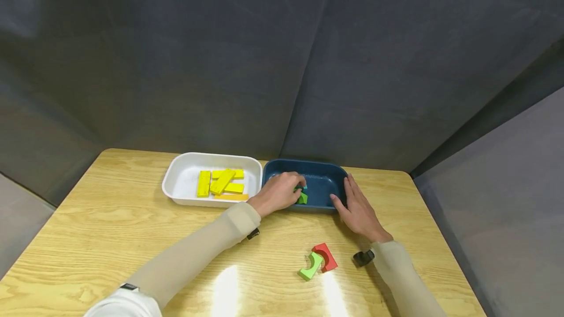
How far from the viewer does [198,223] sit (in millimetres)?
534

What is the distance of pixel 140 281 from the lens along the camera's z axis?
1.053 ft

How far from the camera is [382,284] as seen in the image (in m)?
0.480

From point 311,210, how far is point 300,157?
185 millimetres

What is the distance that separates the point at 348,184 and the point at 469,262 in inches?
14.72

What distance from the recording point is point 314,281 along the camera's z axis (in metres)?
0.471

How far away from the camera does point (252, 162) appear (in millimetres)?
654

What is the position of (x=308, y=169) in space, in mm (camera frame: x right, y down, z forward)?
(101, 39, 652)

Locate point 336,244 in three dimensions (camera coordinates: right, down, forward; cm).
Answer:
(15.3, 24.0, 53.6)

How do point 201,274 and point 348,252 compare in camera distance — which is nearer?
point 201,274

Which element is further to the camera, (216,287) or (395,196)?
(395,196)

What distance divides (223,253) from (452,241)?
626mm

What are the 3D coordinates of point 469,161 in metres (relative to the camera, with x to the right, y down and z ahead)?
(0.514, 0.010, 0.570)

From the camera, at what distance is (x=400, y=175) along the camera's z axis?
2.412ft

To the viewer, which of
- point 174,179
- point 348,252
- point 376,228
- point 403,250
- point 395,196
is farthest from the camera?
point 395,196

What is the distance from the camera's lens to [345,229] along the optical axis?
22.29 inches

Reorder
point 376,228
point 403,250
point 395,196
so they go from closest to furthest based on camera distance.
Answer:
point 403,250 → point 376,228 → point 395,196

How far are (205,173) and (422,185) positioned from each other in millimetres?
710

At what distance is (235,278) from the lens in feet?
1.507

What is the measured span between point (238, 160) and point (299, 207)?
0.233 m

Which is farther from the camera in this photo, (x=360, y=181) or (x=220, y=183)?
(x=360, y=181)

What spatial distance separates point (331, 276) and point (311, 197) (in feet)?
0.703

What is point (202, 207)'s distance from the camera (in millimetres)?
563
